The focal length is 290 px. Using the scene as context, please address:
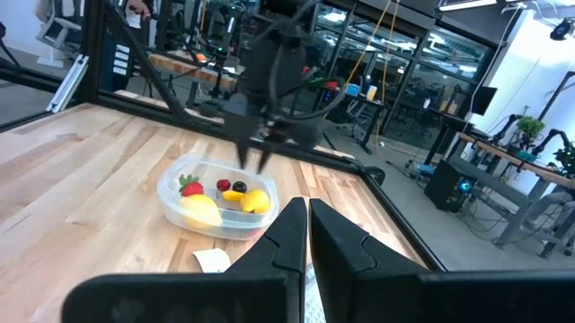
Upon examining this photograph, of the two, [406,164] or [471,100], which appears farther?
[406,164]

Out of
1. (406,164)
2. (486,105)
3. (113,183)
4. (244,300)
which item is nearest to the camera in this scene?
(244,300)

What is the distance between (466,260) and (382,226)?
2.267 meters

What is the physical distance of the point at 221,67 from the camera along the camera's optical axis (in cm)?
182.6

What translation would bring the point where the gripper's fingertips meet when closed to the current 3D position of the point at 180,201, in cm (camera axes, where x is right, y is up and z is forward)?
(-14.7, -3.4, 27.1)

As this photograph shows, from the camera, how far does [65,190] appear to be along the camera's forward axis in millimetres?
390

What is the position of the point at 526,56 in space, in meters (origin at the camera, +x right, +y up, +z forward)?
(3.217, 1.402, 3.870)

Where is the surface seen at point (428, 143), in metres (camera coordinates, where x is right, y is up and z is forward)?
(2.289, 0.288, 4.678)

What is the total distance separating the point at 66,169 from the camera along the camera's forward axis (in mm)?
433

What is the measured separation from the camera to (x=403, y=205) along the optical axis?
299.3 cm

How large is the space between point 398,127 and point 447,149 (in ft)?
3.199

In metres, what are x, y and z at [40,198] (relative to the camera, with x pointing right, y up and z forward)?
(-0.306, -0.047, 0.363)

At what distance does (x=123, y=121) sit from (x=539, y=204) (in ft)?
11.766

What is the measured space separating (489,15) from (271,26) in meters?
5.431

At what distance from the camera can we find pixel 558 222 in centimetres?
299.5

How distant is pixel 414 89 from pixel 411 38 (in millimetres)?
757

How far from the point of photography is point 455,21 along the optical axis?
174.12 inches

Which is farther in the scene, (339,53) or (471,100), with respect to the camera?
(339,53)

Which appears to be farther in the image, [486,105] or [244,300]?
[486,105]

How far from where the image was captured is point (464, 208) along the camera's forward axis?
335.3 cm

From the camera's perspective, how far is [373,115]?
14.384ft

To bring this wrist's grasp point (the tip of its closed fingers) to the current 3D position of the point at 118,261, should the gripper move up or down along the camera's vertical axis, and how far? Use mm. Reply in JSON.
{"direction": "down", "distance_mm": 91}

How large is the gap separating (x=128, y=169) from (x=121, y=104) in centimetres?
30.8

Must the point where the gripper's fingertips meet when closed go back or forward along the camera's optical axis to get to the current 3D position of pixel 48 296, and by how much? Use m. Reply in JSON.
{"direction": "forward", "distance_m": 0.152}

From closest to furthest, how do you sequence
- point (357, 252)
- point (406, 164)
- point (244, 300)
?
point (244, 300), point (357, 252), point (406, 164)

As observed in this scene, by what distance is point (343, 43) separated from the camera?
431.4cm

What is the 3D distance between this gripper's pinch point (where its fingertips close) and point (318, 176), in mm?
628
